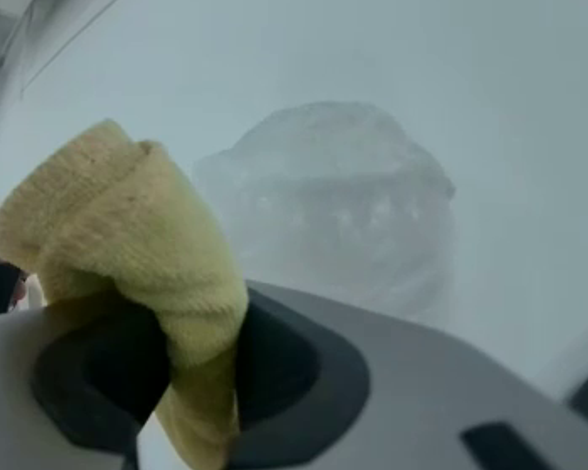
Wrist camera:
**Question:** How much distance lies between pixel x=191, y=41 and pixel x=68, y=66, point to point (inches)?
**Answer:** About 36.1 in.

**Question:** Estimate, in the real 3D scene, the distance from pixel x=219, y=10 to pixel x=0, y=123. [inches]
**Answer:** Looks like 126.0 in.

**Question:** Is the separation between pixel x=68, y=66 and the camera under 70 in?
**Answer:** Yep

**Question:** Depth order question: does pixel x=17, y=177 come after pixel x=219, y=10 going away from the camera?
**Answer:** Yep

